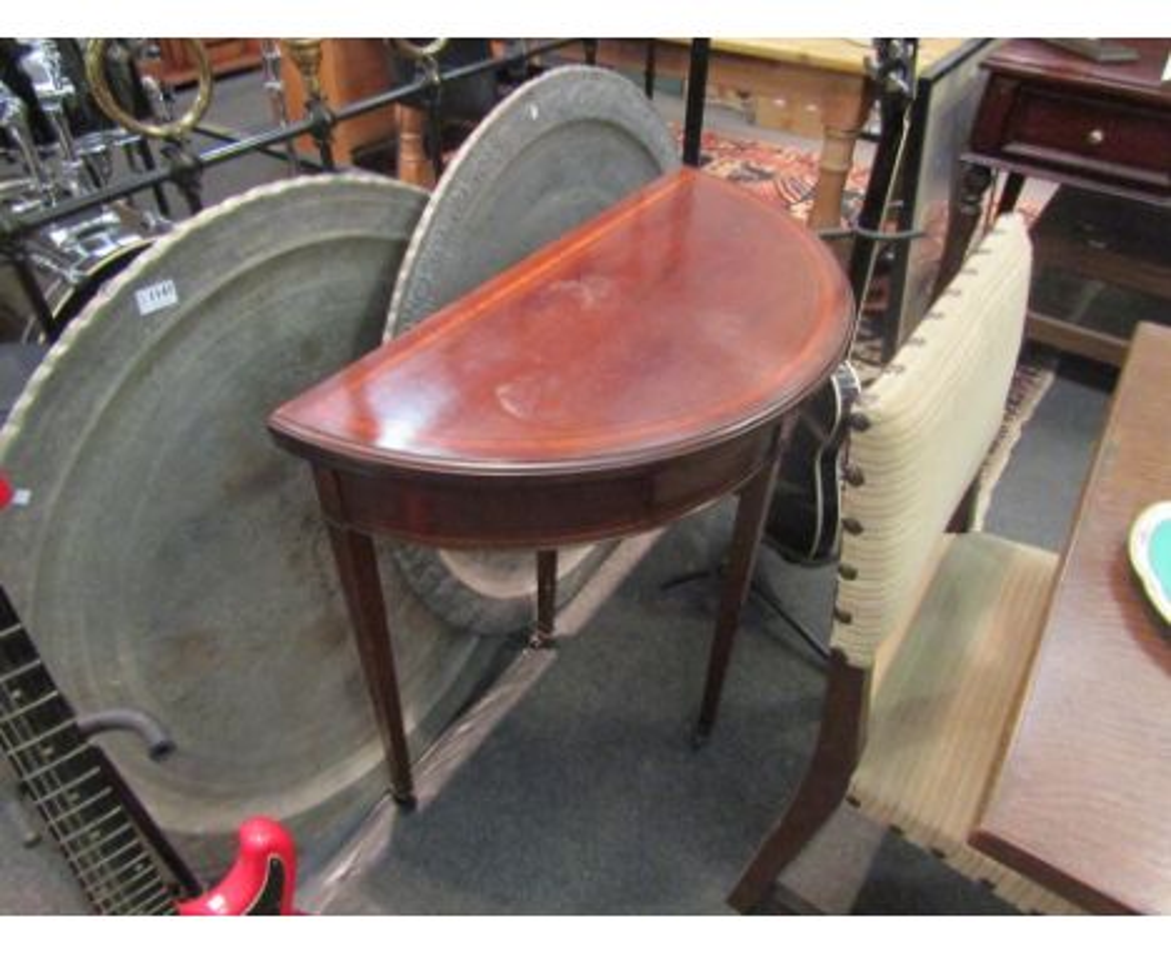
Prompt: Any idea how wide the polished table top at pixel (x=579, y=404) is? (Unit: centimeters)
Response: About 61.3 centimeters.

